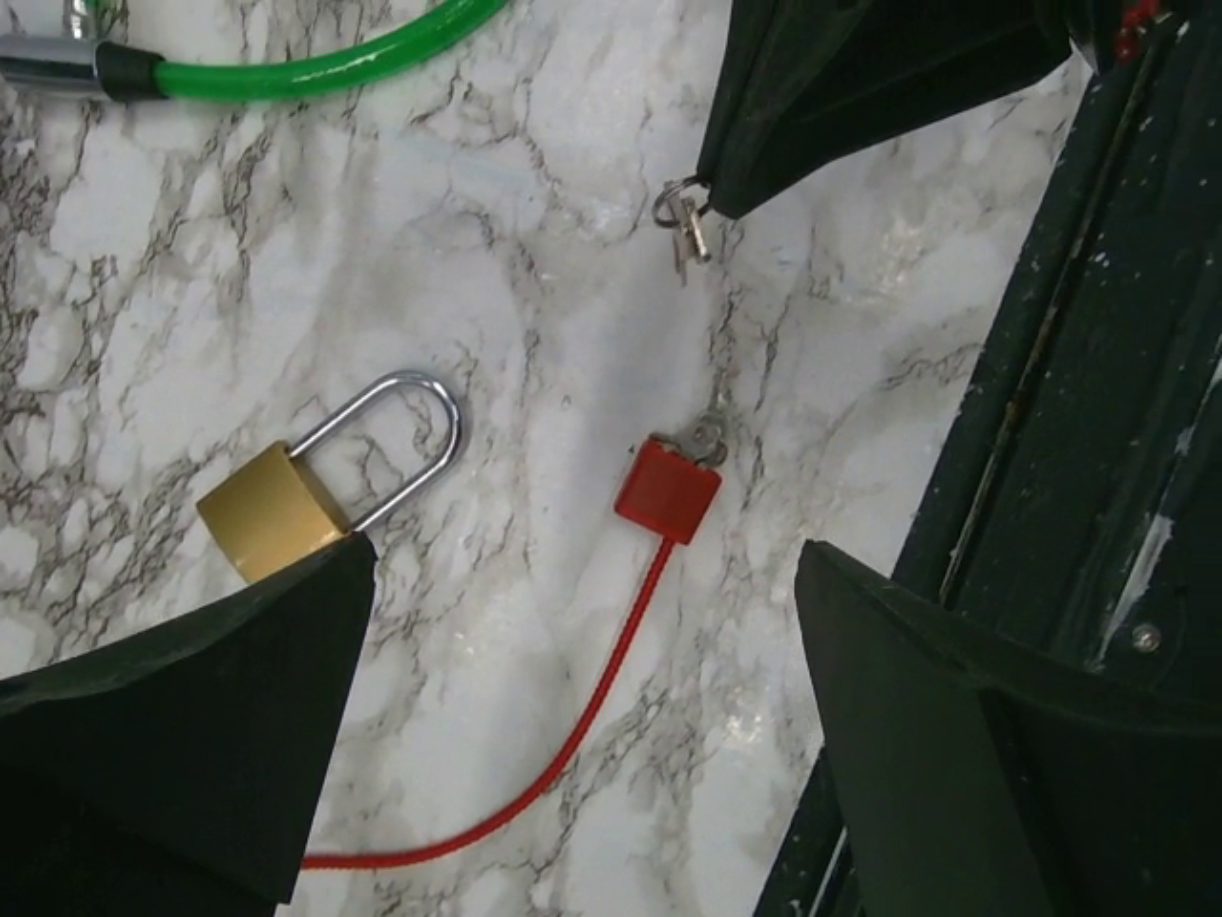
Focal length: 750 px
Estimate the small red plastic lock block's real width, not how big it looks in the image. (Unit: inches) Format: JSON
Answer:
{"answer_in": 1.3}
The brass padlock at [273, 514] and the small red plastic lock block at [669, 491]: distance, in inches? Format: JSON
Answer:
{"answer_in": 6.3}
